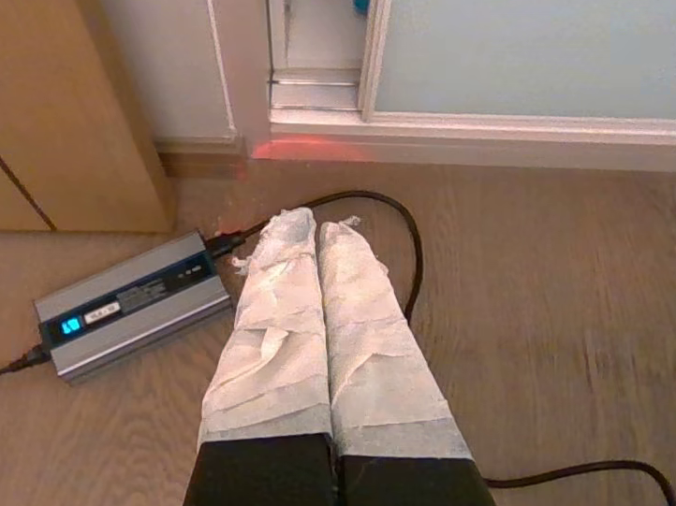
Input: Give an estimate of the overall length of the grey charger box near x=124, y=309. (in centimeters) Round it. Leave out the unit.
Output: 23
Input: Find the true width of the grey charger box near x=124, y=309. (in centimeters) Round it. Leave out the unit.
Output: 11
